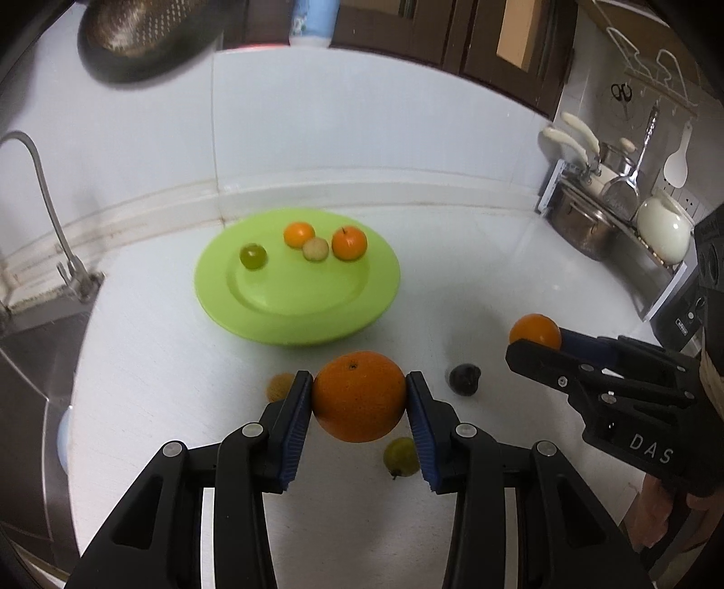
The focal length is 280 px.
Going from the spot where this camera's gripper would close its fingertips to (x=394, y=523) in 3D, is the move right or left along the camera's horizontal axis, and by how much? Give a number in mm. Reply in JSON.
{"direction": "right", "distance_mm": 24}

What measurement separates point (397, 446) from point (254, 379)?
0.399 feet

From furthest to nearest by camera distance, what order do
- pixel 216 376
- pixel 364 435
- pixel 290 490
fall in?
1. pixel 216 376
2. pixel 290 490
3. pixel 364 435

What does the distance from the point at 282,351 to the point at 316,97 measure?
32.0 cm

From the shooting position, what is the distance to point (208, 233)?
33.4 centimetres

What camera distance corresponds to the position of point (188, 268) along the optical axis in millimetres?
283

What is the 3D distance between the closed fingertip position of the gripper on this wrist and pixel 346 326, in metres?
0.108

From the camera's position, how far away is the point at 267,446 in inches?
2.87

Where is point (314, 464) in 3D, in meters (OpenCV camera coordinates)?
(-0.031, 0.109, 0.170)

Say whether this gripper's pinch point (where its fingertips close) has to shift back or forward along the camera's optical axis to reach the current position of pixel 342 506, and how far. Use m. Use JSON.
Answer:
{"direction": "forward", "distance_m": 0.021}

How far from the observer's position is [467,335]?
270 millimetres

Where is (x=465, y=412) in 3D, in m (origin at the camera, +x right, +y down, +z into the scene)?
(0.090, 0.088, 0.211)

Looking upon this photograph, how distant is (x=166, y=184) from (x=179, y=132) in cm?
7.7

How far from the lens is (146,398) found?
0.571ft

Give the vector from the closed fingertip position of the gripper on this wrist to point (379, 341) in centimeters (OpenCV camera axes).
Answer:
(1.9, -0.4, 12.1)

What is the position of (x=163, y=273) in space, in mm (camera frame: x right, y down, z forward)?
(-236, -41, 273)

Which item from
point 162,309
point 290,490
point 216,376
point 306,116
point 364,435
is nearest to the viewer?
point 364,435

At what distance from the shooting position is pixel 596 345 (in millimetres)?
120

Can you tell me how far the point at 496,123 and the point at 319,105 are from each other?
1.096ft

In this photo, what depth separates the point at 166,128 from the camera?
23.5 cm

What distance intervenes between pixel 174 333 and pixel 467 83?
1.756 feet

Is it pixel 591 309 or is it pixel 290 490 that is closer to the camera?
pixel 290 490

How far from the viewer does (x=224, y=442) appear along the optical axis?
0.225 ft

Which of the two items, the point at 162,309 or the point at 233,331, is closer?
the point at 233,331

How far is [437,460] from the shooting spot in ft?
0.224

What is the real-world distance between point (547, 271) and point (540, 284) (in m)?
0.062

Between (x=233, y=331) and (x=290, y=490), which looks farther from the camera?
(x=233, y=331)
